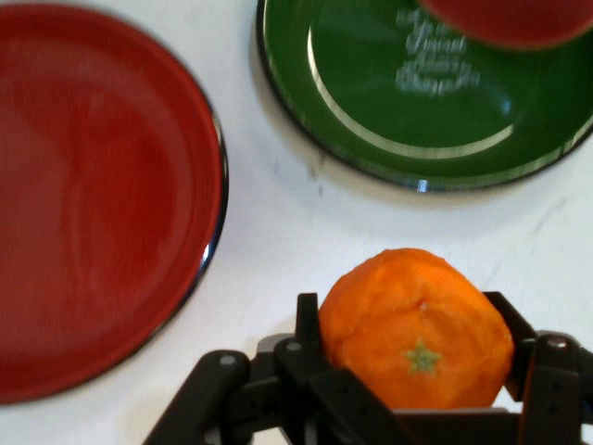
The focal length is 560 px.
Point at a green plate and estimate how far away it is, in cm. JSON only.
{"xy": [422, 107], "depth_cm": 36.2}
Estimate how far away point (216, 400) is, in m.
0.114
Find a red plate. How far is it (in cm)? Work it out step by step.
Position in the image: (114, 183)
Edge pixels: (113, 19), (113, 365)
Span in the image = 365 - 19 = 346 px
True span ≈ 20.5 cm
Distance = focal length × true span / span in the image = 560 × 20.5 / 346 = 33.2 cm
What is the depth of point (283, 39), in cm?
36.2
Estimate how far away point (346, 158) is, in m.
0.324
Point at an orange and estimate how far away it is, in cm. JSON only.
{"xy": [404, 322], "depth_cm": 14.3}
